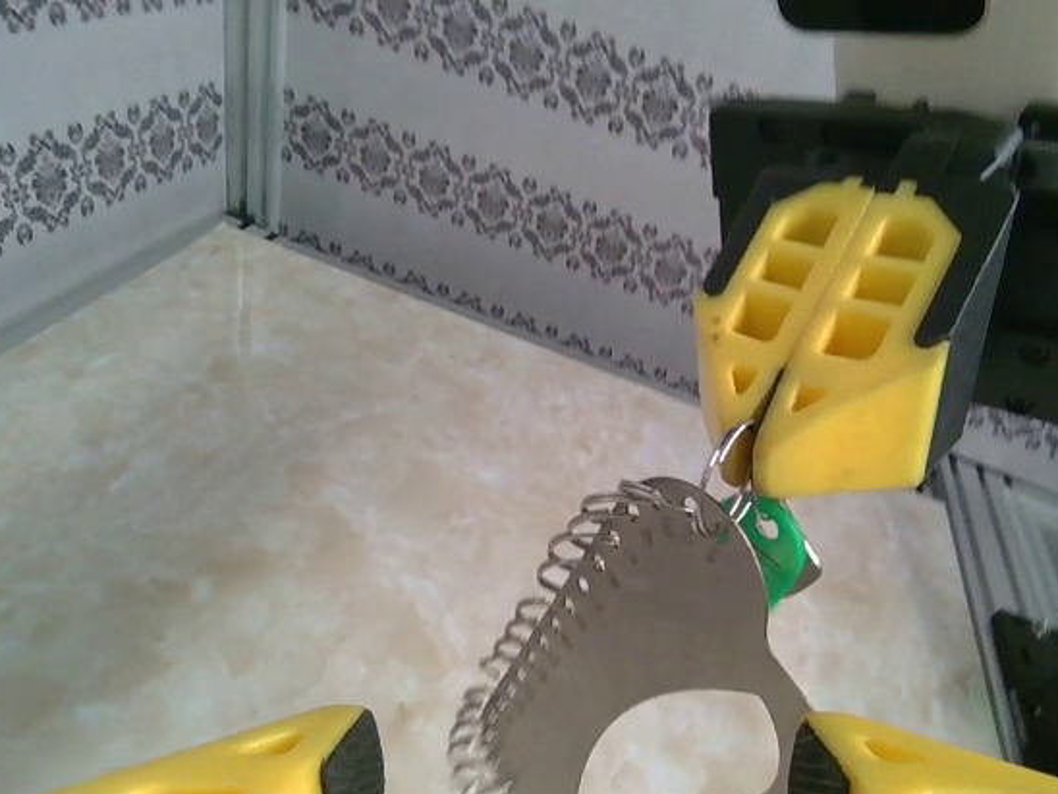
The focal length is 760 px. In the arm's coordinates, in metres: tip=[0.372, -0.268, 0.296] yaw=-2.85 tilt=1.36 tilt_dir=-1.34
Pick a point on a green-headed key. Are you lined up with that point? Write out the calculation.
Green-headed key: pixel (775, 541)
Spot straight below the gripper: below the image
Error right in the image ~ 0.043 m
Error up in the image ~ 0.059 m
Image right, in the arm's axes = (cos(yaw), sin(yaw)) = (cos(-2.85), sin(-2.85)) = (-0.958, -0.287)
Image up, in the arm's axes = (-sin(yaw), cos(yaw)) = (0.287, -0.958)
Move = error right * image right + error up * image up = 0.043 * (-0.958, -0.287) + 0.059 * (0.287, -0.958) = (-0.024, -0.069) m
New position = tip + move = (0.372, -0.268) + (-0.024, -0.069) = (0.348, -0.337) m
Length of the move = sqrt((-0.024)**2 + (-0.069)**2) = 0.073 m
Lined up (within 0.02 m)? 0.073 >= 0.02, so no
